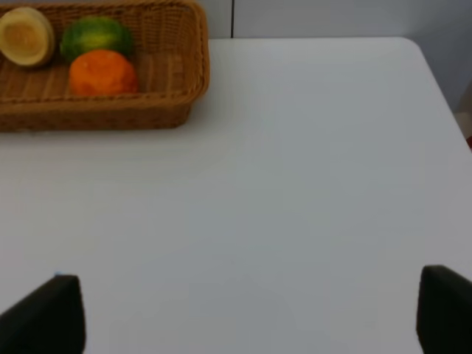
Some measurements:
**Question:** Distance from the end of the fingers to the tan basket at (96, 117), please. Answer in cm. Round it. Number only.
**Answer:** 42

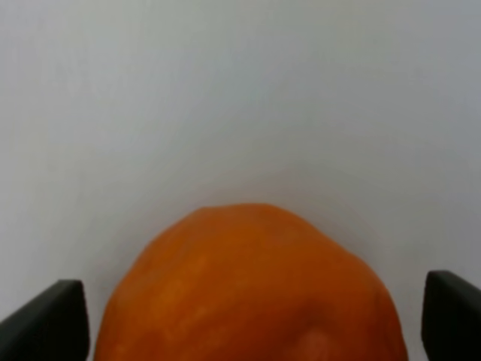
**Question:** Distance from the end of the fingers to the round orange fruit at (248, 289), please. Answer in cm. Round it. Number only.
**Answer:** 3

